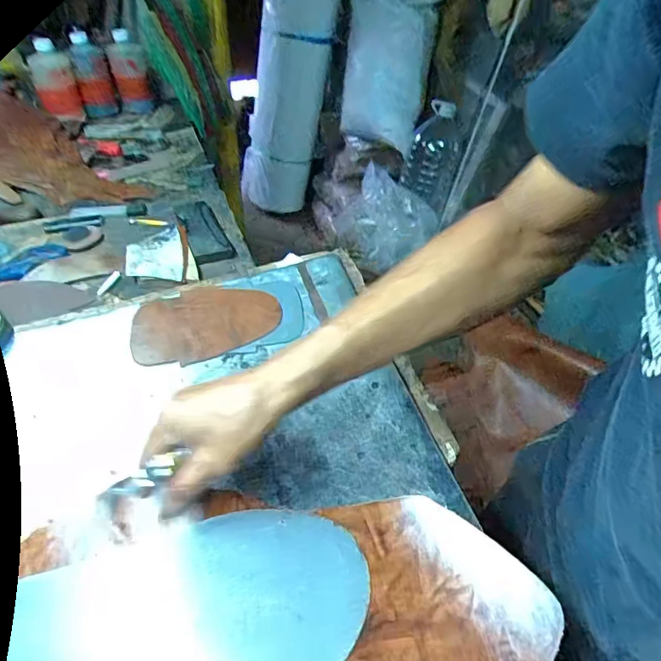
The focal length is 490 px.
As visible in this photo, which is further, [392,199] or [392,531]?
[392,199]

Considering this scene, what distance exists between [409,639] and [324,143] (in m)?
2.08

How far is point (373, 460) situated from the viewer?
17.54 inches

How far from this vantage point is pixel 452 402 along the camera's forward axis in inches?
60.34

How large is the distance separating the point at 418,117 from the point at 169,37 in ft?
3.74

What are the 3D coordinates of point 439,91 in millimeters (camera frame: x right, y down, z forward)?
(447, -979, 2025)

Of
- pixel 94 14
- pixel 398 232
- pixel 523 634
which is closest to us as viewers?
pixel 523 634

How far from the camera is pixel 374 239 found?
182.4 cm

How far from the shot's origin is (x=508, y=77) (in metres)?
1.56

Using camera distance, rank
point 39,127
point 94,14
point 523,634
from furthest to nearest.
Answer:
point 94,14 → point 39,127 → point 523,634

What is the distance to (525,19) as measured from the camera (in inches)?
56.69

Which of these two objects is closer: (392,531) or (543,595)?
(543,595)

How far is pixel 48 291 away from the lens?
0.63m

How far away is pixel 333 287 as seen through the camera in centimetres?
58.8

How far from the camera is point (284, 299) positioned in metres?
0.57

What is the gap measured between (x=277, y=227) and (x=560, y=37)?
1193 mm

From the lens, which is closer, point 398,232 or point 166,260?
point 166,260

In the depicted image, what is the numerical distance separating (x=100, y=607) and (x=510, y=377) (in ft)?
4.28

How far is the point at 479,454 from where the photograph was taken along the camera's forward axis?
1.47 m

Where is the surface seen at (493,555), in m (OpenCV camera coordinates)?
(0.122, 0.169, 0.372)

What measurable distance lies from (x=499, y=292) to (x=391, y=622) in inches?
10.02

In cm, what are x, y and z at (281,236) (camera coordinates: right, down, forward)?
(-21.1, -40.6, 214.1)

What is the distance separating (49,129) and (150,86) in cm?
27.8
